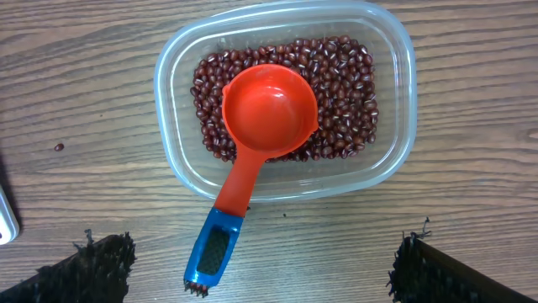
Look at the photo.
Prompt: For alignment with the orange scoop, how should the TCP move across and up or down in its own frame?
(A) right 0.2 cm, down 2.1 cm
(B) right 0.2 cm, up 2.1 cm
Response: (B) right 0.2 cm, up 2.1 cm

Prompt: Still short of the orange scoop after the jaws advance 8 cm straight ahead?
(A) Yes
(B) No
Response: (A) Yes

